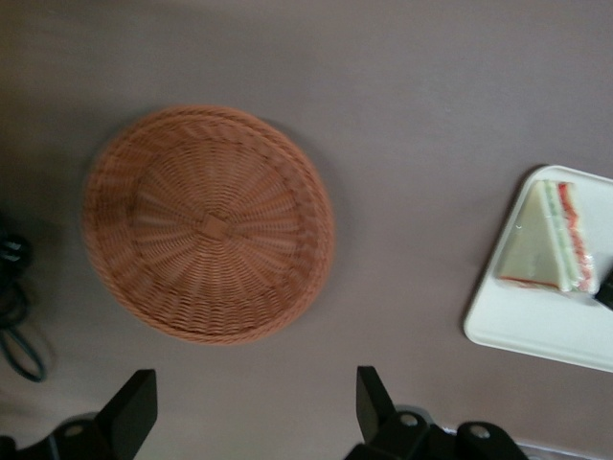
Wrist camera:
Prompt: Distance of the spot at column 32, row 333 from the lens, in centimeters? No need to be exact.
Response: 53 cm.

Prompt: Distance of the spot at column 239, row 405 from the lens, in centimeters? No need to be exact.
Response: 58 cm.

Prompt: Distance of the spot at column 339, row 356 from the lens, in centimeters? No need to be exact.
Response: 55 cm.

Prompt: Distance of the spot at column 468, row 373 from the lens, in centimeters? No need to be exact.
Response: 56 cm.

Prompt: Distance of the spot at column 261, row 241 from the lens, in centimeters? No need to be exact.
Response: 48 cm.

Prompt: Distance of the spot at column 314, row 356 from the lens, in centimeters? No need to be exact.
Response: 55 cm.

